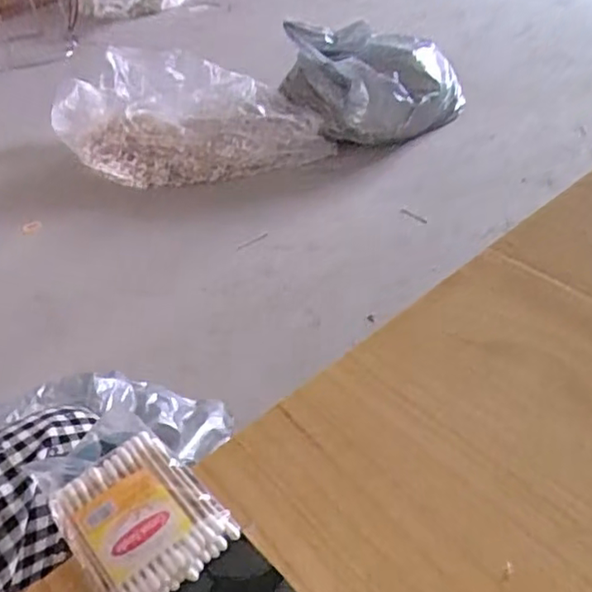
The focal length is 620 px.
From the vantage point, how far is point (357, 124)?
52.15 inches

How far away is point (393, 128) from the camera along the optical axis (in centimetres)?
135.9

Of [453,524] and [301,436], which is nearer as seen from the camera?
[453,524]

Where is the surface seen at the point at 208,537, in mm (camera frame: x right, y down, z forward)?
(-39, 109, 280)

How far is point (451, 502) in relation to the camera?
0.974 ft

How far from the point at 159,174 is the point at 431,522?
1.182m

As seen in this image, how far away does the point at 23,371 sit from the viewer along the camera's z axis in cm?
129.8

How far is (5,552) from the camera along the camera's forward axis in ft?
1.170

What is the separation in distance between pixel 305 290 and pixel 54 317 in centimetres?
51.8

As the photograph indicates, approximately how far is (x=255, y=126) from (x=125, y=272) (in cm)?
41.4

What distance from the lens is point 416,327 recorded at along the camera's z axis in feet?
1.251

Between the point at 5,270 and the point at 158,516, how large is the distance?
1245 mm

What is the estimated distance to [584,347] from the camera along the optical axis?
0.369 meters

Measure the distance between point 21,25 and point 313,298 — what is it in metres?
1.364

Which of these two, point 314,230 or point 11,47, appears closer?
point 314,230

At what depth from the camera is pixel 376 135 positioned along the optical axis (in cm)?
135.6

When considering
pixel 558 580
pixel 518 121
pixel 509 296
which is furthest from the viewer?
pixel 518 121

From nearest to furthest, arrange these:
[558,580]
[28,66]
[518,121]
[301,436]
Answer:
[558,580]
[301,436]
[518,121]
[28,66]

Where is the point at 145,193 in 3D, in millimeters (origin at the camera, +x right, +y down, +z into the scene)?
(-332, -226, 1373)

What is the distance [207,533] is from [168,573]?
23mm

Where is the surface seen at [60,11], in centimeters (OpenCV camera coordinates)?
(-82.7, -100.1, 218.6)

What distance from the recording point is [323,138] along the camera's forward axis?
1334 mm

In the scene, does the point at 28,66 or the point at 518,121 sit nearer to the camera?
the point at 518,121
